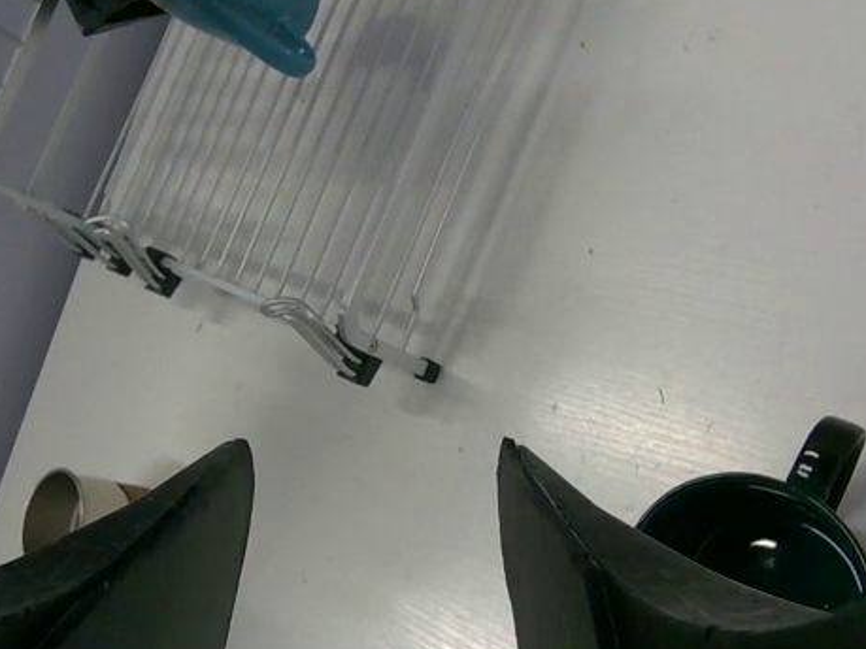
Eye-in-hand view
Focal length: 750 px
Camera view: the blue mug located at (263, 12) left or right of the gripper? left
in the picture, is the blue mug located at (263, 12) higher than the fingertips yes
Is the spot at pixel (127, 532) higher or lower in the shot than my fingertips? lower
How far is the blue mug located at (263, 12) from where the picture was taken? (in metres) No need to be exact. 0.47
